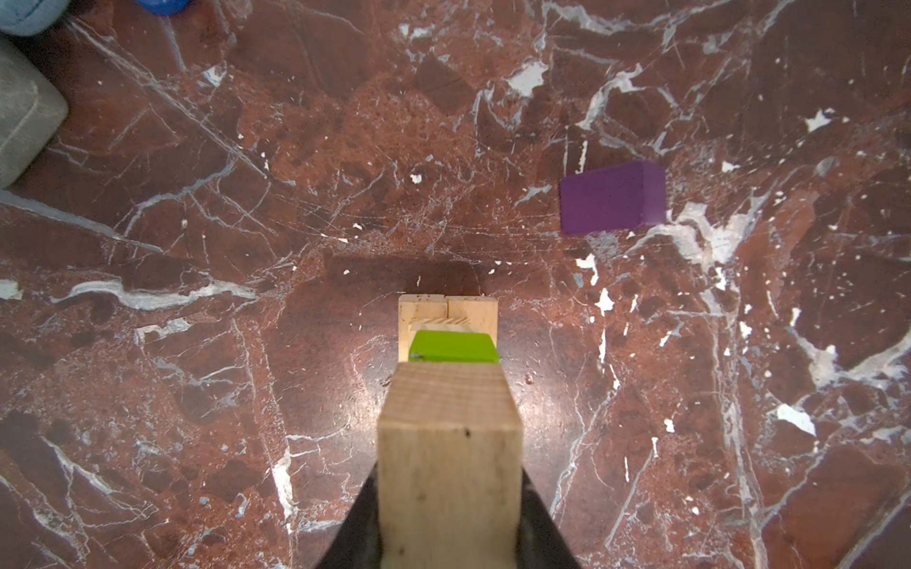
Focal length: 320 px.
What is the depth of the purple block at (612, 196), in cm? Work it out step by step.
Actual size ~ 3.0 cm
Endpoints: (609, 166), (616, 229)
Size in pixels = sqrt((616 - 609)**2 + (229 - 166)**2) = 63 px
Distance from the camera = focal length * actual size / size in pixels = 320 * 3.0 / 63 = 15.2 cm
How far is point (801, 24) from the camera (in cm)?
16.8
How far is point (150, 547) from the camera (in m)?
0.21
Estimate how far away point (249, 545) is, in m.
0.21
